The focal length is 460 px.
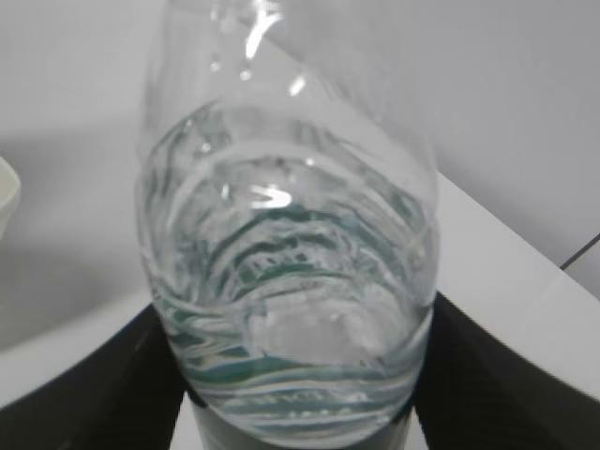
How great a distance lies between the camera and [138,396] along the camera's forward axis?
8.4cm

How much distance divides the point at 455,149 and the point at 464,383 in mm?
385

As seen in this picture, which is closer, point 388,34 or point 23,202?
point 23,202

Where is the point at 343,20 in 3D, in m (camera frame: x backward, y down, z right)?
(-0.446, -0.181, 0.040)

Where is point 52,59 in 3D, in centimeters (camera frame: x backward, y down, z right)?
(-39.7, -12.7, -21.4)

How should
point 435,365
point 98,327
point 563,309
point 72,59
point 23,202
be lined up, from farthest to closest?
point 72,59, point 563,309, point 23,202, point 98,327, point 435,365

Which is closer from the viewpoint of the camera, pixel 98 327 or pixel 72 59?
pixel 98 327

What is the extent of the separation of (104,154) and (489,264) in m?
0.309

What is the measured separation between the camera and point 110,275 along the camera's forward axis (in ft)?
0.896

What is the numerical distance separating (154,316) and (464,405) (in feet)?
0.211

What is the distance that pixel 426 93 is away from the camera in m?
0.435

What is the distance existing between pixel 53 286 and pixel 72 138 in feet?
0.420

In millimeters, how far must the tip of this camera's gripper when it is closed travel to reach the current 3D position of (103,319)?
175

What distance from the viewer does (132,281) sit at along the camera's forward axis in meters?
0.274

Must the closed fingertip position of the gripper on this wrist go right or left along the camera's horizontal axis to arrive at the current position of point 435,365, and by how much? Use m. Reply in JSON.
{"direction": "right", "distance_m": 0.029}

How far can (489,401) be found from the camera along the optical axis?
7.0 centimetres

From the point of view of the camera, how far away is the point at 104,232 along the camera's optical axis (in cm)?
29.2

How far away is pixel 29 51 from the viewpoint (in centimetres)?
39.7

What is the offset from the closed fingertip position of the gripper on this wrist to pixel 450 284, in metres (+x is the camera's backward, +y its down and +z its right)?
(-0.223, 0.032, 0.112)

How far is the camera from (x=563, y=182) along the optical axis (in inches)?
15.00

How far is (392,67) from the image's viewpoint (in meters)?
0.441

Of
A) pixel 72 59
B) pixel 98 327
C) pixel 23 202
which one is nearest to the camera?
pixel 98 327

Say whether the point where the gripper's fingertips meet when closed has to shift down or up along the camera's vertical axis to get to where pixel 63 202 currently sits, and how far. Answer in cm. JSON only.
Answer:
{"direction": "up", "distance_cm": 2.9}

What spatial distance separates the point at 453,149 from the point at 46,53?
375 mm

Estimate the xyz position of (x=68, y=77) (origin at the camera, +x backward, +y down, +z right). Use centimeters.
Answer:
(-38.8, -10.9, -19.5)

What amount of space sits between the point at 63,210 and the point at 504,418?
294mm

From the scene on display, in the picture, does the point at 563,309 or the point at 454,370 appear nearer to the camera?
the point at 454,370
